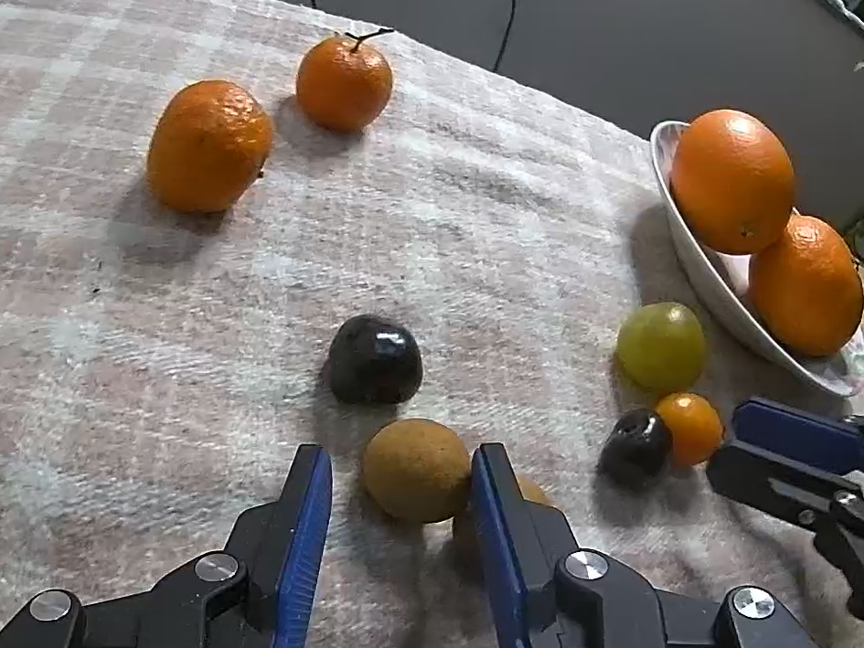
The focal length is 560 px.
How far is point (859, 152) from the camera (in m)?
0.643
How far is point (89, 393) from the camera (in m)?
0.116
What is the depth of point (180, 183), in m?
0.146
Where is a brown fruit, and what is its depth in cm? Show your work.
Position in the image: (416, 470)
Edges: (415, 418), (415, 525)
Apparent size = 525 − 418 = 107 px
True size ≈ 2.5 cm
Depth = focal length × true size / apparent size = 560 × 2.5 / 107 = 13.1 cm
